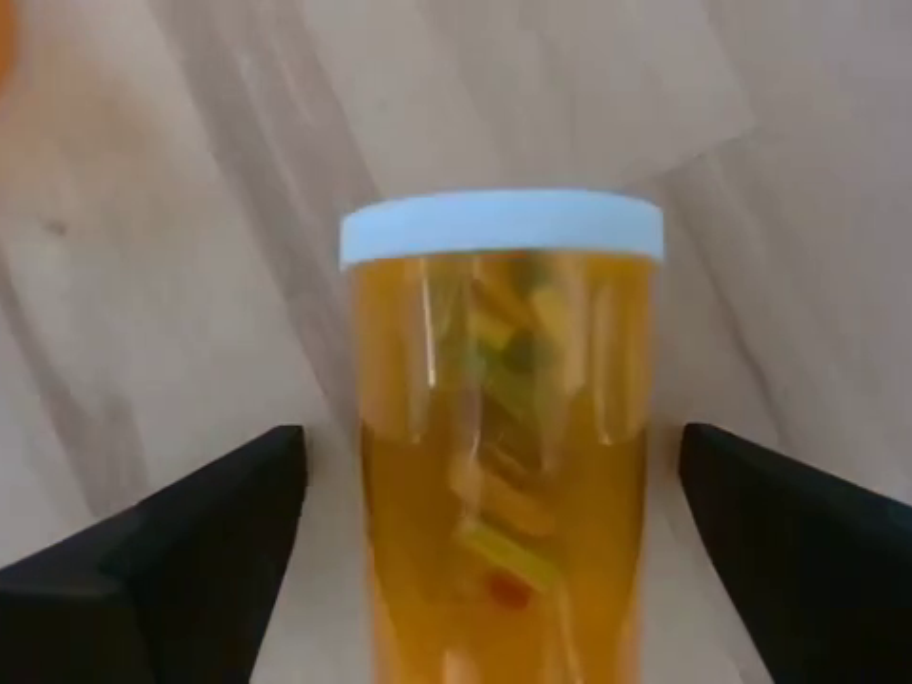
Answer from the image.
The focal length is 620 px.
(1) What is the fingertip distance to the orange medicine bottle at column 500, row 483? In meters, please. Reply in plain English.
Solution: Right now, the orange medicine bottle at column 500, row 483 is 0.028 metres from the gripper tips.
